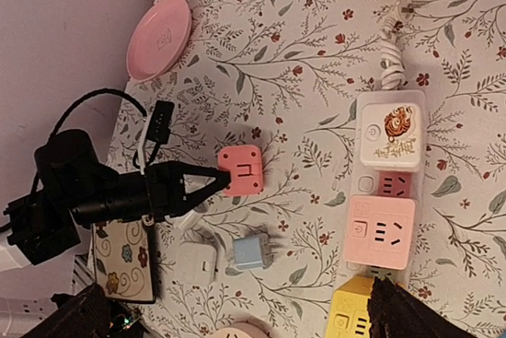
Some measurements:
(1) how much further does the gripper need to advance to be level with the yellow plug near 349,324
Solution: ~79 mm.
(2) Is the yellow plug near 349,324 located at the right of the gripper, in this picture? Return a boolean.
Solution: True
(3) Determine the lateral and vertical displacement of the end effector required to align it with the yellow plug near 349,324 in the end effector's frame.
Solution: Right 98 mm, then down 152 mm.
